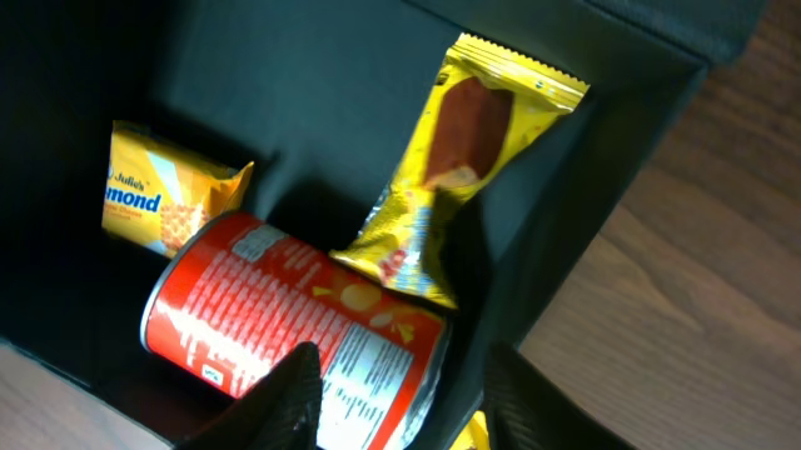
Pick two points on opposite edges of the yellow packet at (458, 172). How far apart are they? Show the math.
Actual size ≈ 9.7 cm
Endpoints: (393, 288), (524, 56)
Size in pixels = √((524 − 393)² + (288 − 56)²) = 266 px
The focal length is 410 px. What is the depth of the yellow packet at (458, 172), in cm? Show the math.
Distance from the camera = focal length × actual size ÷ size in pixels = 410 × 9.7 ÷ 266 = 15.0 cm
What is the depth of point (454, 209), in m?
0.15
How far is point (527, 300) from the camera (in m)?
0.12
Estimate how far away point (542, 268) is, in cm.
12.2
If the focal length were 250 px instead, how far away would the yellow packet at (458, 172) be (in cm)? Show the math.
Distance from the camera = focal length × actual size ÷ size in pixels = 250 × 9.7 ÷ 266 = 9.1 cm
